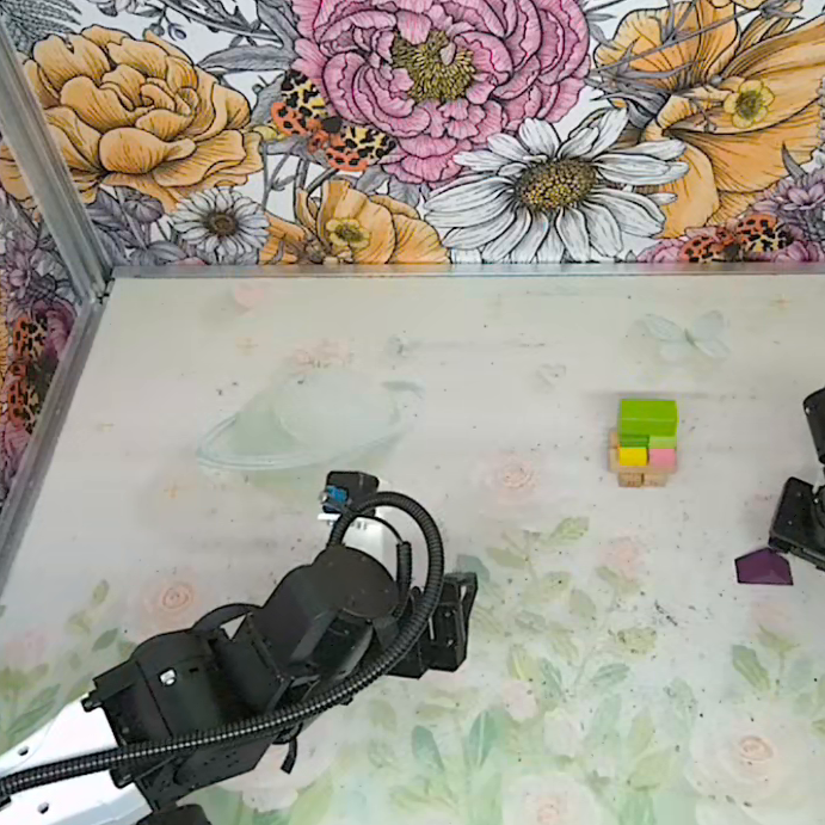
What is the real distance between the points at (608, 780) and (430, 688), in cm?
18.6
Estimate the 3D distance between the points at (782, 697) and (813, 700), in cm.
2.9
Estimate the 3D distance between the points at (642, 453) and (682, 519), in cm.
8.4
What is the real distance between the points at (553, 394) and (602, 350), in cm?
9.9
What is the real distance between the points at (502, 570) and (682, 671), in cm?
20.6
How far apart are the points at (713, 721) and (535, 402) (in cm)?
41.9
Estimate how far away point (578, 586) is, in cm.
94.3
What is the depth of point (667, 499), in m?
1.02
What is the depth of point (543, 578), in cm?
95.3
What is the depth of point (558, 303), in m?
1.22
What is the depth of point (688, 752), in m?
0.84
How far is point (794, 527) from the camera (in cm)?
87.7
